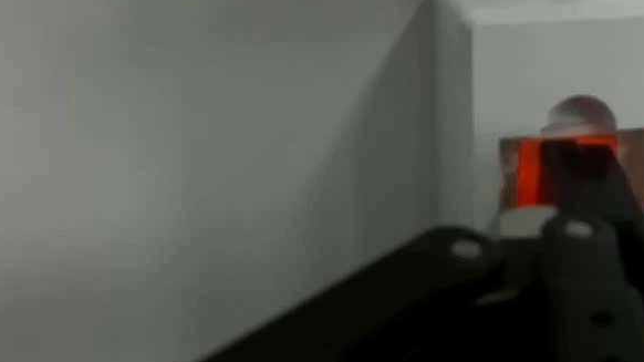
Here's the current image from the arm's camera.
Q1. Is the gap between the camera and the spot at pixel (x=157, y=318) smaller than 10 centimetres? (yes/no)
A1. no

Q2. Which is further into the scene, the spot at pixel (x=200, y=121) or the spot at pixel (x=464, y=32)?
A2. The spot at pixel (x=200, y=121) is the farther one.

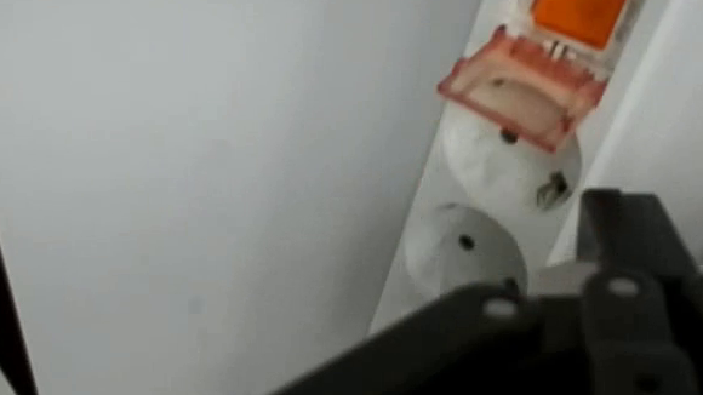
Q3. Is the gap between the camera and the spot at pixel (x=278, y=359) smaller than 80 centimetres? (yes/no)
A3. yes

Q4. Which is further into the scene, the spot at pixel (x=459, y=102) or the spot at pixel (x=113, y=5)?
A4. The spot at pixel (x=113, y=5) is the farther one.

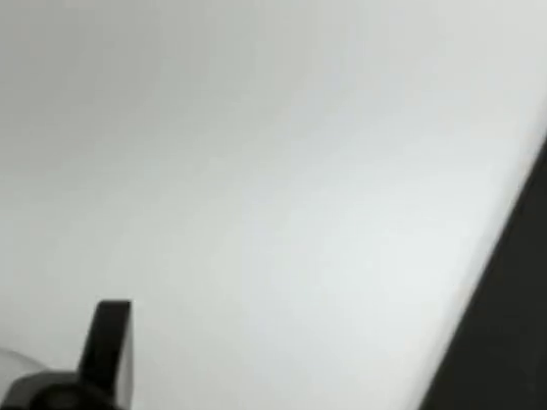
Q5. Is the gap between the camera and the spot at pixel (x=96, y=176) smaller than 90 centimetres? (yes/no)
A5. yes

